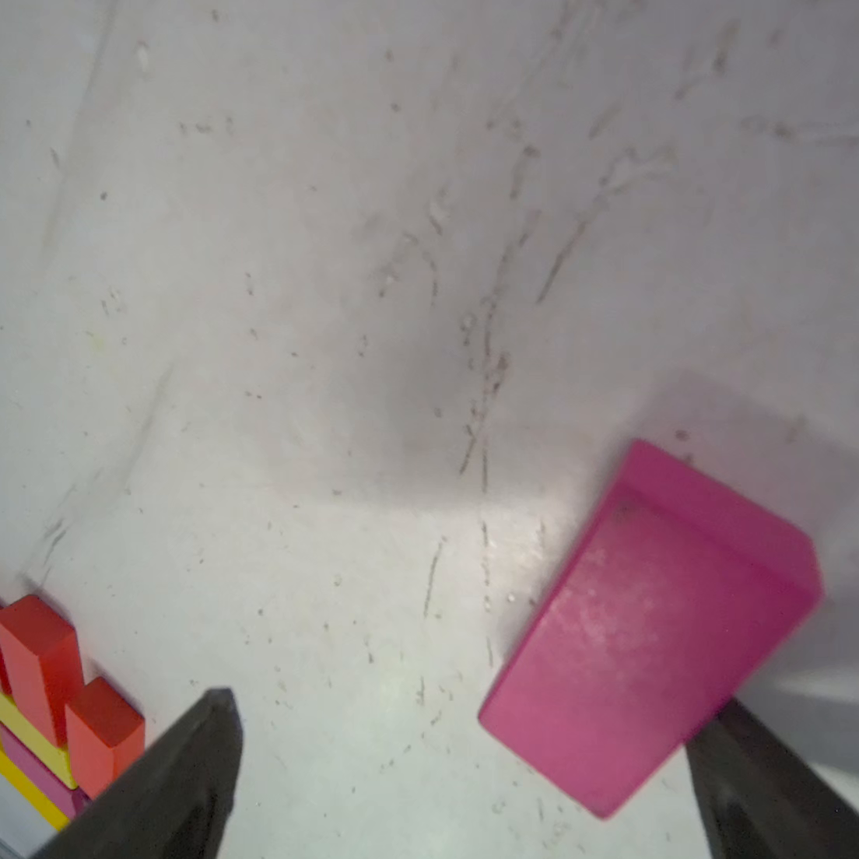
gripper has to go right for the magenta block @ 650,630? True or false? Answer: true
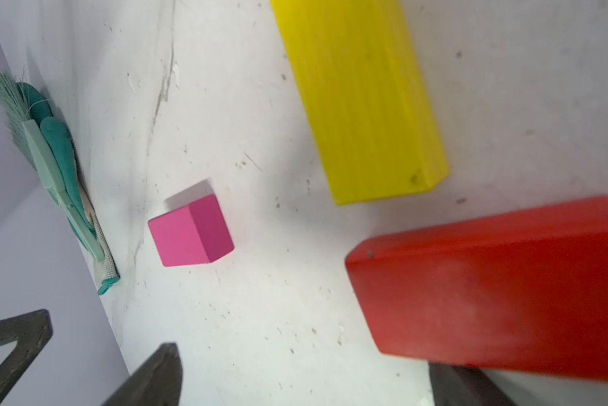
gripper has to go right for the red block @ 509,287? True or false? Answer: true
